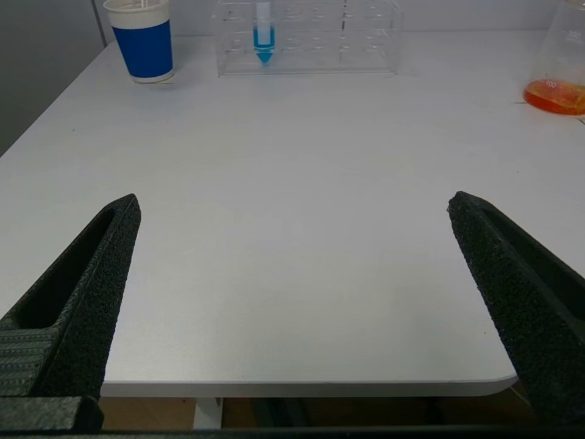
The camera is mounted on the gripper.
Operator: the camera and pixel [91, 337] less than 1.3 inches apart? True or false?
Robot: False
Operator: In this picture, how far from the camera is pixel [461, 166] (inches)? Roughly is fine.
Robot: 14 inches
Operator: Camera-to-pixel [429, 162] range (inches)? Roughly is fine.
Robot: 14 inches
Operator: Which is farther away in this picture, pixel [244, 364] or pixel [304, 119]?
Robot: Pixel [304, 119]
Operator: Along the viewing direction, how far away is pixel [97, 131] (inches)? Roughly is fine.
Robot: 16 inches
